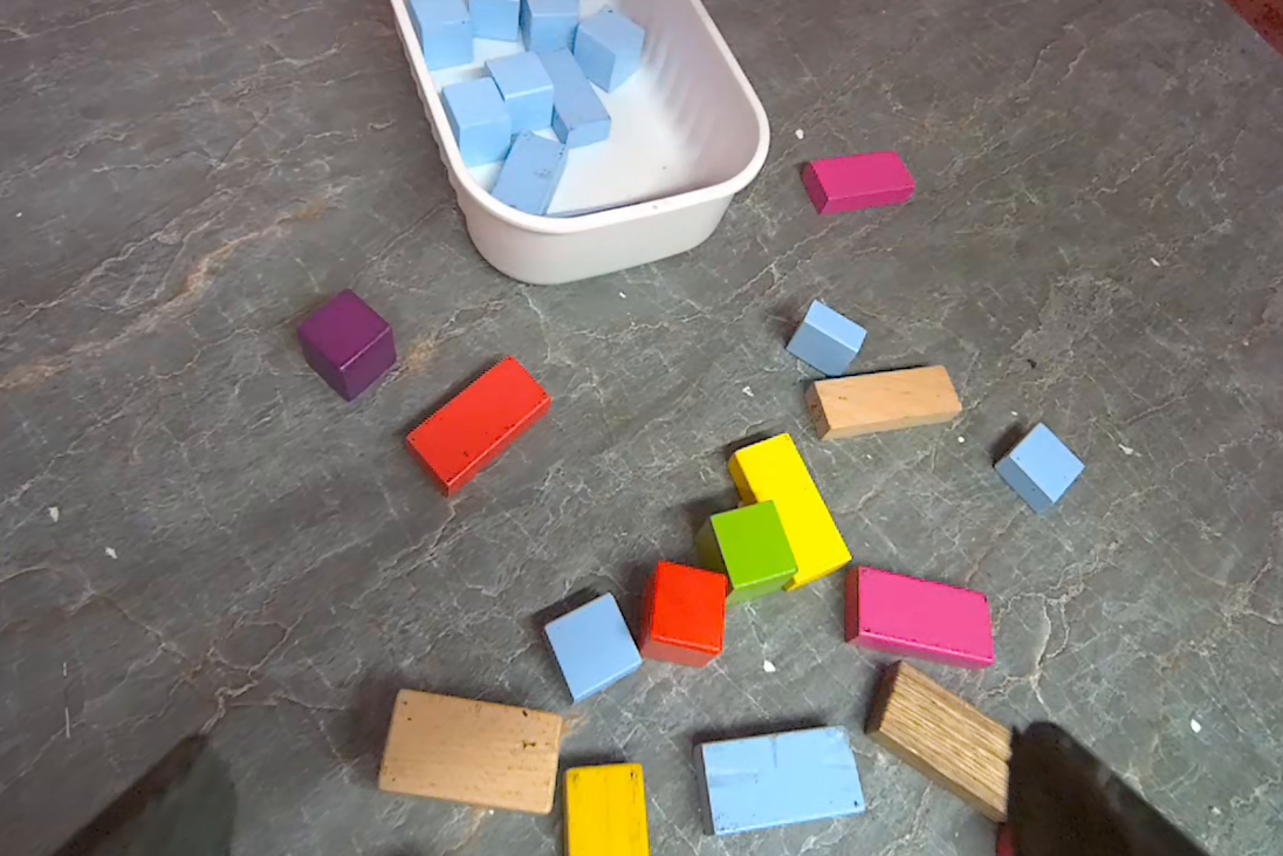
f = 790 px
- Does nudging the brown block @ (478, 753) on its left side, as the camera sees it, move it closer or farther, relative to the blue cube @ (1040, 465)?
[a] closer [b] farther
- a
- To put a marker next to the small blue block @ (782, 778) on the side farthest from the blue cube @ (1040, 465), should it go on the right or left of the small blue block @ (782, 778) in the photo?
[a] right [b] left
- b
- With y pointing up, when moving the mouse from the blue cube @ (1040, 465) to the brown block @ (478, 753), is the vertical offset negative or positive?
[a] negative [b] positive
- a
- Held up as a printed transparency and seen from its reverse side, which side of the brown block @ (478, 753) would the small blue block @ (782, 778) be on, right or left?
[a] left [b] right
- a
